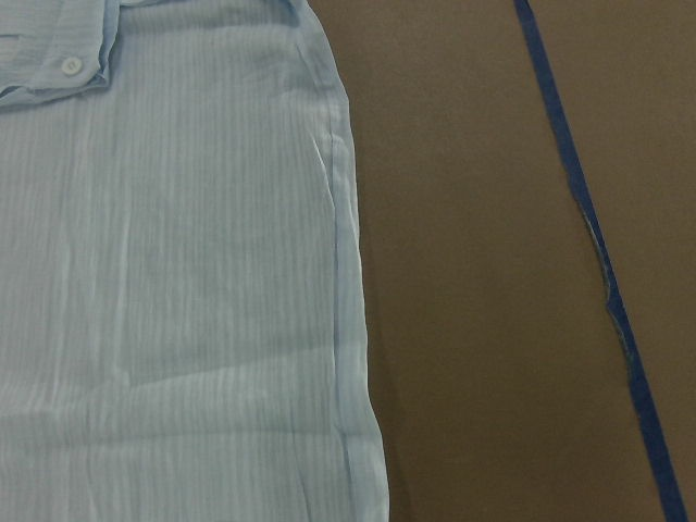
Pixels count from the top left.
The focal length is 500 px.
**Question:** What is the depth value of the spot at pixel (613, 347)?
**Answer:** Close to 25.4 cm.

